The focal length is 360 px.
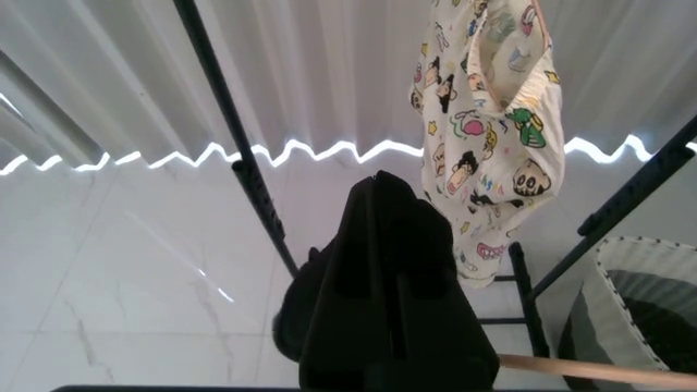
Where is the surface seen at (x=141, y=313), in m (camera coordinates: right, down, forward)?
(-0.701, 0.396, 1.208)

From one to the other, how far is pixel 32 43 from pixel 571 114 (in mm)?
1849

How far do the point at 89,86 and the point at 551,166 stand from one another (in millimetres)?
1439

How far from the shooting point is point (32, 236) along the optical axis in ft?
4.47

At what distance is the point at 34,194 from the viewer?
1.45m

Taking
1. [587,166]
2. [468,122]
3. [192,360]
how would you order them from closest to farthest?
[468,122], [192,360], [587,166]

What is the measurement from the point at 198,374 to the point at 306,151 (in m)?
0.91

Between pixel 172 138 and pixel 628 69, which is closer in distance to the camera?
pixel 628 69

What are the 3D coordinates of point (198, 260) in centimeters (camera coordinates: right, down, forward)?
(-53.4, 23.0, 129.0)

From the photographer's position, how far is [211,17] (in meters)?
1.03

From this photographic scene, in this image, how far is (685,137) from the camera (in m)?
0.55

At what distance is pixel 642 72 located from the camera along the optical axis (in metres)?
1.18

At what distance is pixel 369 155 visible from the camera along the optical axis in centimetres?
150.8

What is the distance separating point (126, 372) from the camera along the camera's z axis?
1114mm

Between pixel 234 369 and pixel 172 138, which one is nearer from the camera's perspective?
pixel 234 369

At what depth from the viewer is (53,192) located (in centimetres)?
145.4

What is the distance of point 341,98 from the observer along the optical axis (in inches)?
51.53

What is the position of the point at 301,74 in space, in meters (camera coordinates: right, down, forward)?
(-0.150, -0.417, 1.201)

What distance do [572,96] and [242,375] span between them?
147.3 centimetres

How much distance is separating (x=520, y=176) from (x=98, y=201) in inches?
62.10

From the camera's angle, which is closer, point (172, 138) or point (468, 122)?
point (468, 122)

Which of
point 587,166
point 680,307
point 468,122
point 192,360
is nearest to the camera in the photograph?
point 468,122

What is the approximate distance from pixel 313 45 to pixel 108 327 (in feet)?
3.80
